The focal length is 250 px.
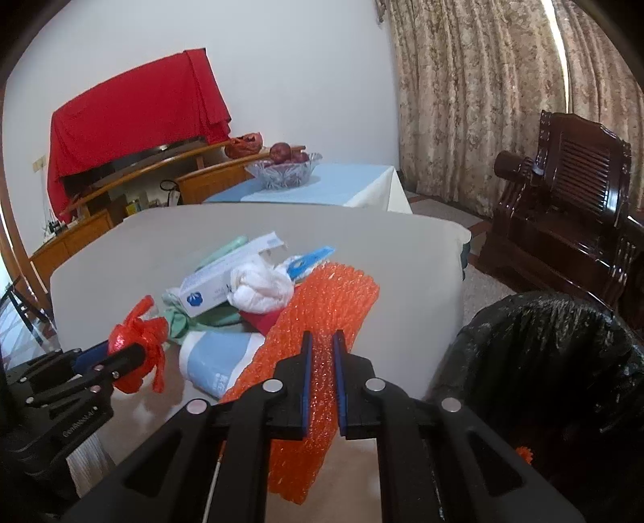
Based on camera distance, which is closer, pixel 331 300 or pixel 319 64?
pixel 331 300

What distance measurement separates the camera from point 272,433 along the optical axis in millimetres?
63

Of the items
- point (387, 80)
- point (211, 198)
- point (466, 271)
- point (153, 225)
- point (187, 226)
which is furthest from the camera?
point (387, 80)

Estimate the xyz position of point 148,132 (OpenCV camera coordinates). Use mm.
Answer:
(-1030, -843, 1012)

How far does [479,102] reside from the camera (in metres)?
1.292

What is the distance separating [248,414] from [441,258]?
0.358 meters

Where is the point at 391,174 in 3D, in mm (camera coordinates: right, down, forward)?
(286, -413, 934)

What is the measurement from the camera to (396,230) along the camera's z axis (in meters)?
0.438

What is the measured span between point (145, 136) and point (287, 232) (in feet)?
4.404

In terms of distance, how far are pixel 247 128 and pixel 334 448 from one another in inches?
78.02

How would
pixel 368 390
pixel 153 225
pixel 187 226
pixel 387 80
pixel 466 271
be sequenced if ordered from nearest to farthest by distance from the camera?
pixel 368 390
pixel 187 226
pixel 153 225
pixel 466 271
pixel 387 80

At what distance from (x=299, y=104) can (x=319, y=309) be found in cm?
211.0

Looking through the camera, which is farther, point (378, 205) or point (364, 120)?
point (364, 120)

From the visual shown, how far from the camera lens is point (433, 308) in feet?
0.868

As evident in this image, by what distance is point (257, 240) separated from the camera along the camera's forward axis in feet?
0.948

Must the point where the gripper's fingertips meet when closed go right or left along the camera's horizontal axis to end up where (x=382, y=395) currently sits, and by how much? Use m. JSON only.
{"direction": "right", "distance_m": 0.018}

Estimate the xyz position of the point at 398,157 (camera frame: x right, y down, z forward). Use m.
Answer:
(0.848, -1.305, 2.458)

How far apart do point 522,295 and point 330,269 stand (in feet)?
0.744

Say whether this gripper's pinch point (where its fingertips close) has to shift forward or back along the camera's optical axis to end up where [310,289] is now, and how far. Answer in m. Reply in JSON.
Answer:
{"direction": "forward", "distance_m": 0.024}

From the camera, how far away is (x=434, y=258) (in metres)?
0.350

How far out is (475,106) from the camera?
134.7 cm

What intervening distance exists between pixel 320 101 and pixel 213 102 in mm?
1026

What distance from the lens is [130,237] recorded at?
63.7cm

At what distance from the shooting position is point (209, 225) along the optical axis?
0.582m

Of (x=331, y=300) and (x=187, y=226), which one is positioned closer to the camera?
(x=331, y=300)

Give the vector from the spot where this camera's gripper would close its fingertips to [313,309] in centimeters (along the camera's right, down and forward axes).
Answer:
(-0.6, -1.7, 0.9)

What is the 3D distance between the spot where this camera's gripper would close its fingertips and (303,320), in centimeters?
1.7
